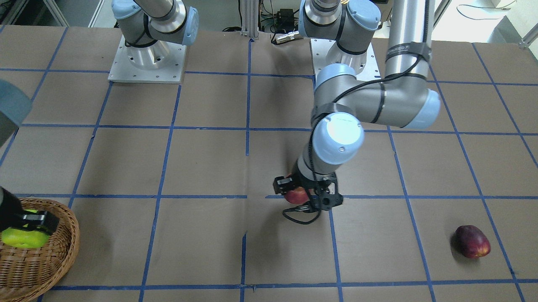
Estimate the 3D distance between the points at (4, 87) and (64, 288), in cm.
52.6
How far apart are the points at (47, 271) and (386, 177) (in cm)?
95.1
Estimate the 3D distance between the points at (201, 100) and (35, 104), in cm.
55.1
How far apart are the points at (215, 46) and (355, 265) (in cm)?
92.9
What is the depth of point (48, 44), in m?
1.120
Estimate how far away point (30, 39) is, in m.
1.137
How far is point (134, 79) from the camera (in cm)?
103.9
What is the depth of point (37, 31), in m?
1.157
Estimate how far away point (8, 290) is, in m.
0.683
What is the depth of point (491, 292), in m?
0.755
